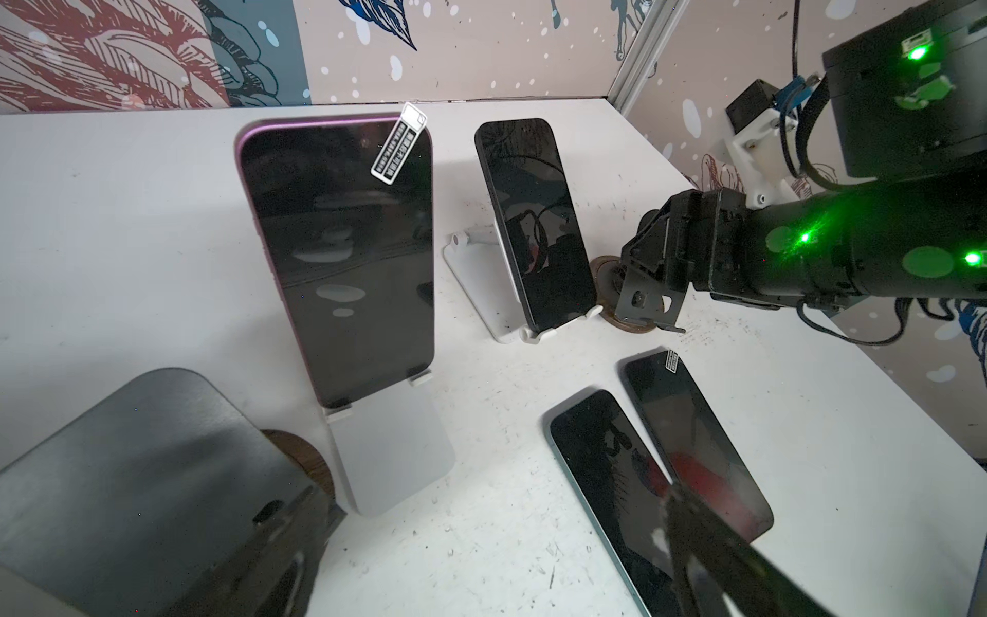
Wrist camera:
Operator: farther from the fingertips — the purple-edged phone @ x=342, y=256 or the black phone @ x=533, y=224?
Robot: black phone
Operator: one word, left or right: which side of the grey stand plate @ x=134, y=469 is the white stand @ x=389, y=454 on in the picture?
Robot: right
Operator: Relative to where the white stand @ x=389, y=454 is, is the purple-edged phone @ x=342, y=256 farther from the lens or closer to it?
Robot: closer
Operator: Starting at the grey stand plate @ x=134, y=469 in the picture, would you move down or up to reach the black phone @ x=533, y=224?
Robot: up
Operator: Can you tell whether the grey stand plate @ x=134, y=469 is farther from the camera or closer to it than the black phone @ x=533, y=224?
Robot: closer
Operator: vertically in the picture, does the white stand @ x=389, y=454 go down or up to reach the black phone @ x=533, y=224?
Robot: up
